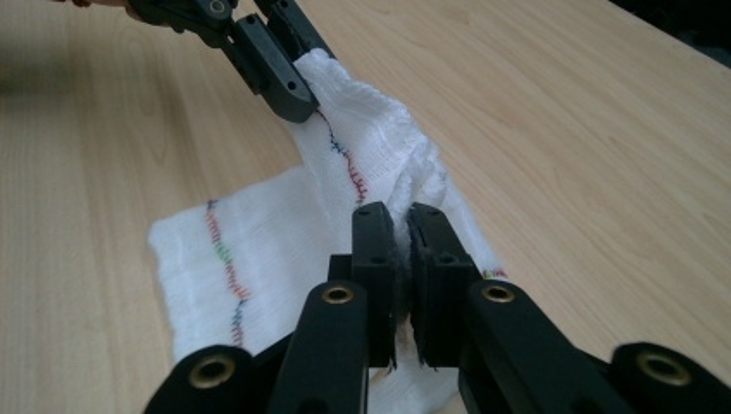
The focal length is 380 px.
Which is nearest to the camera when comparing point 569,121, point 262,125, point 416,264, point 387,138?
point 416,264

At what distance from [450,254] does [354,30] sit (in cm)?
31.6

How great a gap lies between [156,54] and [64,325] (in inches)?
8.72

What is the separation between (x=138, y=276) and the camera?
18.8 centimetres

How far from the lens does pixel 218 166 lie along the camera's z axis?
0.233 meters

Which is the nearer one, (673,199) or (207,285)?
(207,285)

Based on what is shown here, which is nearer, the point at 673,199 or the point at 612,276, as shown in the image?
the point at 612,276

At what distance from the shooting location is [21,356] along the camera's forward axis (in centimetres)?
16.4

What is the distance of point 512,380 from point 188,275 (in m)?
0.178

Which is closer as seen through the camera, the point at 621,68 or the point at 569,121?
the point at 569,121

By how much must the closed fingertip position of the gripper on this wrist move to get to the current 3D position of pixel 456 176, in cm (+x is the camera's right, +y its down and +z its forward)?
(5.0, -2.6, 12.9)

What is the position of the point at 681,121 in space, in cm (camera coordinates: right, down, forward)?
(24.8, -6.7, 29.1)

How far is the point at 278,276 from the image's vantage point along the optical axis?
19.3 cm

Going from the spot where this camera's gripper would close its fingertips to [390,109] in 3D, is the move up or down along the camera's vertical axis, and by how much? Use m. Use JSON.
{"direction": "up", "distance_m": 0.039}

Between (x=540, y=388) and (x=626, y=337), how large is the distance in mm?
181

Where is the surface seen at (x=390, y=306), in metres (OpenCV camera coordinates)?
(0.005, 0.019, 0.073)

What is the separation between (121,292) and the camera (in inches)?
7.20

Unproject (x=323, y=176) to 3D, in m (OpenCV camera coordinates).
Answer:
(-0.016, -0.011, 0.142)

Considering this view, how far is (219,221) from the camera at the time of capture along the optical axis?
0.210 metres

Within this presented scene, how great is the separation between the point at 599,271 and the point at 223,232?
20.9 centimetres

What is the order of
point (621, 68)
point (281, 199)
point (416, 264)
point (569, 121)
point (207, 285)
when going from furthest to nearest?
1. point (621, 68)
2. point (569, 121)
3. point (281, 199)
4. point (207, 285)
5. point (416, 264)

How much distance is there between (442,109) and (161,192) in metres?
0.199

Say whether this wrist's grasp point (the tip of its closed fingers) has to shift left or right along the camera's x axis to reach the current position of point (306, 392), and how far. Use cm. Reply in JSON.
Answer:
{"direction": "left", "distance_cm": 1.6}

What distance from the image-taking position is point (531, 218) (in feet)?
0.741

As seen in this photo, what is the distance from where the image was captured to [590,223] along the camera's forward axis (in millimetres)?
226

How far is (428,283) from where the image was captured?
0.240ft

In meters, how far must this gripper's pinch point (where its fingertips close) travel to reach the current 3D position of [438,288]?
0.041
